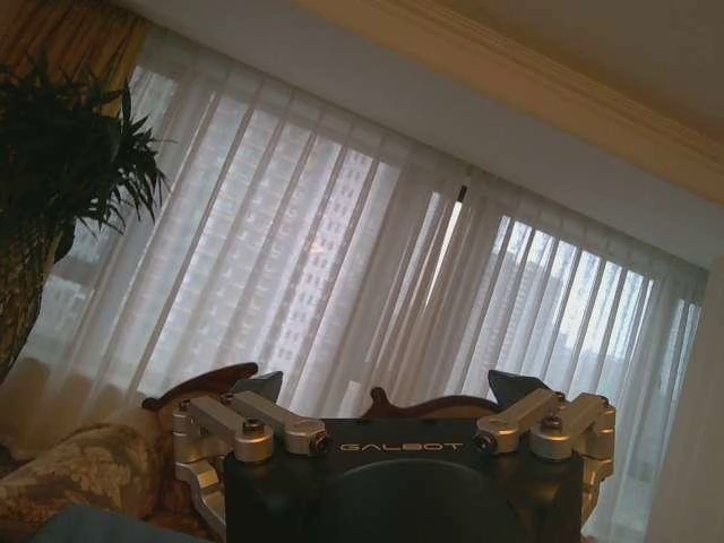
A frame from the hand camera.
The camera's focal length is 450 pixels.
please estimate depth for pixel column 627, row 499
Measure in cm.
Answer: 281.1 centimeters
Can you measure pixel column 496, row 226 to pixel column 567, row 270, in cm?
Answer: 56.0 centimeters
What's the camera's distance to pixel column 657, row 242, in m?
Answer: 2.589 meters
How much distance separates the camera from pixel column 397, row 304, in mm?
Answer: 2623 millimeters
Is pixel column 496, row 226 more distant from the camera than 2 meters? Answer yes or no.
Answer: Yes
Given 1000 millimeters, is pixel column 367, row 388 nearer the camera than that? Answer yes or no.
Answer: No
